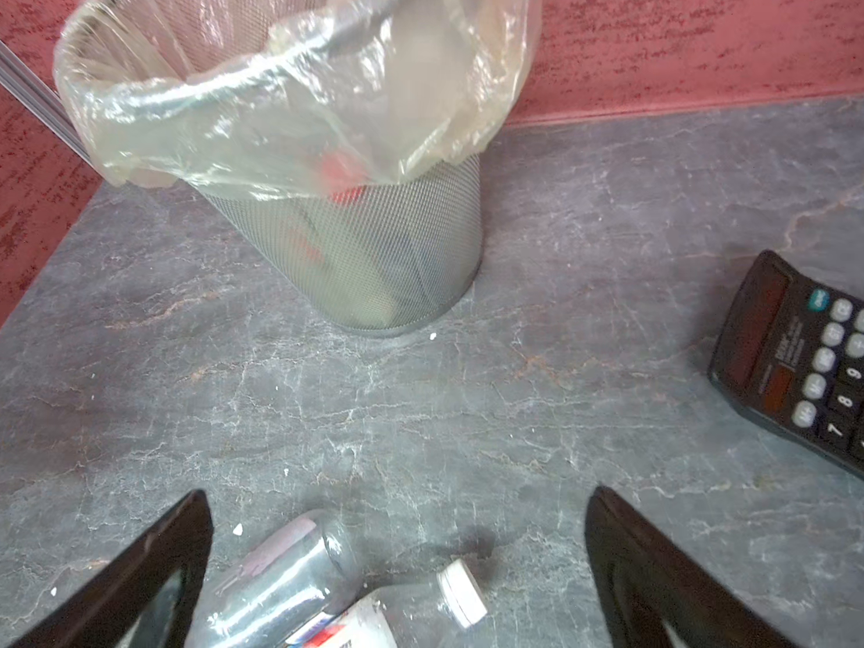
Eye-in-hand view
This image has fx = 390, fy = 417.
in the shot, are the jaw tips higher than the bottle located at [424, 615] yes
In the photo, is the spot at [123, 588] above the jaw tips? no
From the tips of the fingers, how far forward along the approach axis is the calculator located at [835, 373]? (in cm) 15.2 centimetres
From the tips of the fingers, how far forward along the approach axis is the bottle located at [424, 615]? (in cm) 8.5 centimetres
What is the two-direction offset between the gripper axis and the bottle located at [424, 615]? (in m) right 0.024 metres, down 0.223 metres
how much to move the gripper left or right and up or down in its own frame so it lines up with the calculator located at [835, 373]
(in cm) right 30.9 centimetres, down 8.3 centimetres
